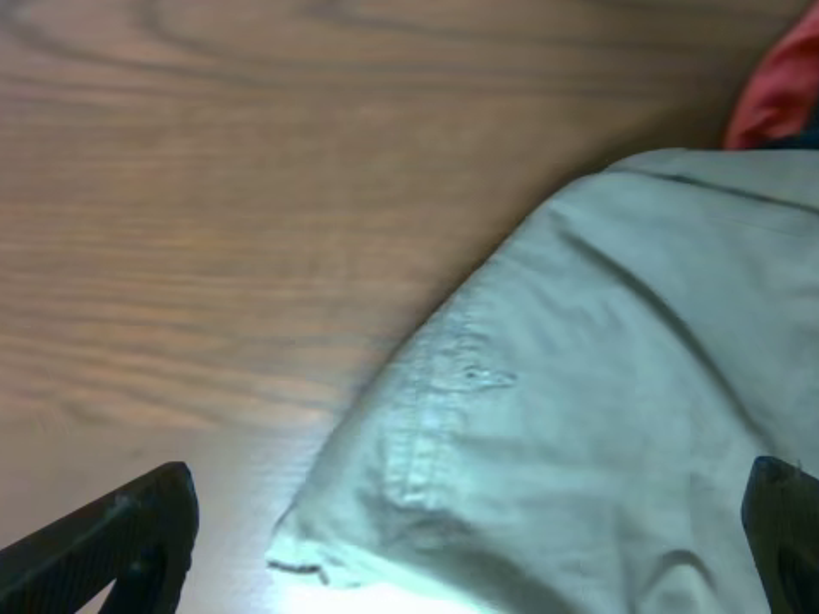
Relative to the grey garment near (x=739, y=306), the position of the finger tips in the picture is lower.
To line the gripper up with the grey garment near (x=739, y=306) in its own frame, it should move 12.0 cm to the right and 3.2 cm down.
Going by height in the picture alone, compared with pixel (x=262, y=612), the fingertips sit higher.
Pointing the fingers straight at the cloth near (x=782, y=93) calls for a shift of 15.7 cm to the right and 5.2 cm up.
